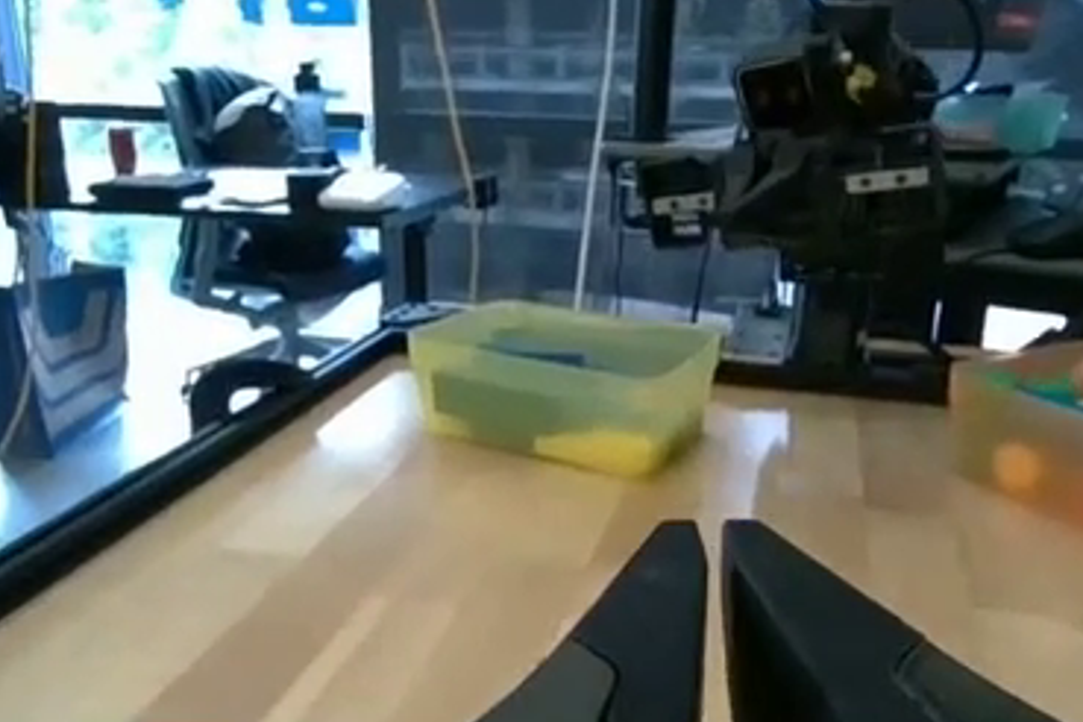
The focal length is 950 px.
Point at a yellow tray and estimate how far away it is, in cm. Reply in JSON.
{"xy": [562, 383], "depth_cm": 57.8}
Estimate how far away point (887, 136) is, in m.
0.524
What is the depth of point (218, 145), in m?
2.918
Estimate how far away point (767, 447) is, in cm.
63.0
